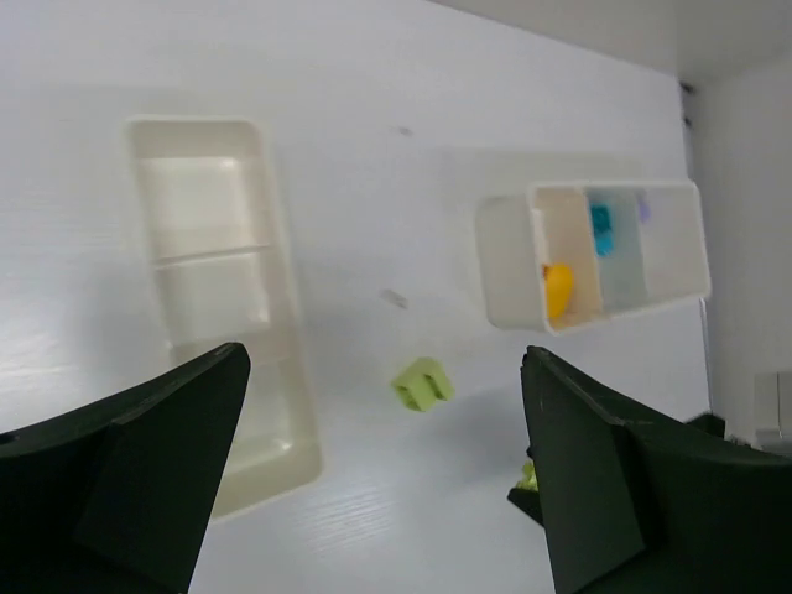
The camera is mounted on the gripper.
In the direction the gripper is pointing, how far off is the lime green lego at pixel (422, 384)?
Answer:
0.141 m
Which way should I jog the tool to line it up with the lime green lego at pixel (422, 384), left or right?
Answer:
Right
